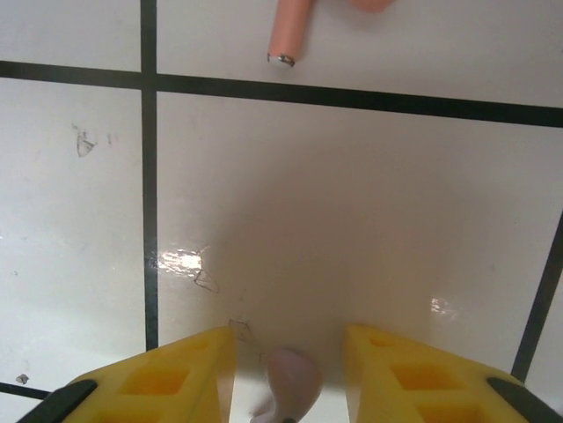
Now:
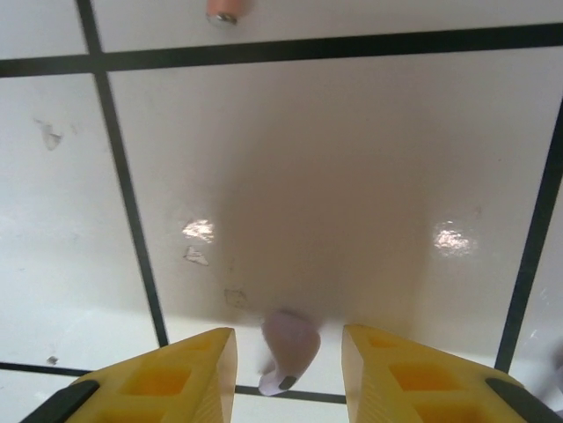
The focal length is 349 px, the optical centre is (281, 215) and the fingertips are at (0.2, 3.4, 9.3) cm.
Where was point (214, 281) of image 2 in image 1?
[220, 309]
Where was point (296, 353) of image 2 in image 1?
[296, 392]
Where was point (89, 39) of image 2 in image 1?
[144, 59]
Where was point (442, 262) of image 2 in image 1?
[450, 315]
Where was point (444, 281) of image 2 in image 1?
[450, 335]
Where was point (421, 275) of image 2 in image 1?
[428, 327]
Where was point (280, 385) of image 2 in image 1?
out of view
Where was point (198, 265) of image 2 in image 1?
[207, 291]
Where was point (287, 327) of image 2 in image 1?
[290, 364]
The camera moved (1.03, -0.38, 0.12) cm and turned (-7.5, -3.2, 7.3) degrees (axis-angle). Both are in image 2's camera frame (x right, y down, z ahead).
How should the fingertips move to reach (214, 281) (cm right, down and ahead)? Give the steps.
In image 1: (220, 309)
Lens distortion: small
With the camera's turn undone = (220, 309) rotated by (7.5, 3.2, -7.3) degrees = (250, 266)
Disparity in x = 250 − 214 = 36 px
Pixels from centre = 250 − 281 = -31 px
Depth = (focal length × move right − pixels from centre × move ahead) / disparity = (349 × 1.03 − (-31) × 0.12) / 36 = (359.47 − (-3.72)) / 36 = 363.19 / 36 = 10.1 cm
Right of the camera = (x − centre x) × depth / focal length = (214 − 281) × 10.1 / 349 = -1.9 cm
Down from the camera = (y − centre y) × depth / focal length = (281 − 215) × 10.1 / 349 = 1.9 cm
Offset = (right, down, depth) − fingertips = (-1.9, 1.9, 10.1) − (0.2, 3.4, 9.3) = (-2.1, -1.5, 0.8) cm
Would closing now pinch that exact spot? maybe
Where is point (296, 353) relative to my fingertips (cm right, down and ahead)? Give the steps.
In image 1: (296, 392)
Lens distortion: small
With the camera's turn undone = (296, 392) rotated by (7.5, 3.2, -7.3) degrees = (333, 334)
Disparity in x = 333 − 296 = 37 px
Pixels from centre = 333 − 281 = 52 px
Depth = (focal length × move right − pixels from centre × move ahead) / disparity = (349 × 1.03 − 52 × 0.12) / 37 = (359.47 − 6.24) / 37 = 353.23 / 37 = 9.5 cm
Right of the camera = (x − centre x) × depth / focal length = (296 − 281) × 9.5 / 349 = 0.4 cm
Down from the camera = (y − centre y) × depth / focal length = (353 − 215) × 9.5 / 349 = 3.8 cm
Offset = (right, down, depth) − fingertips = (0.4, 3.8, 9.5) − (0.2, 3.4, 9.3) = (0.2, 0.4, 0.2) cm
Would closing now pinch that exact spot? yes
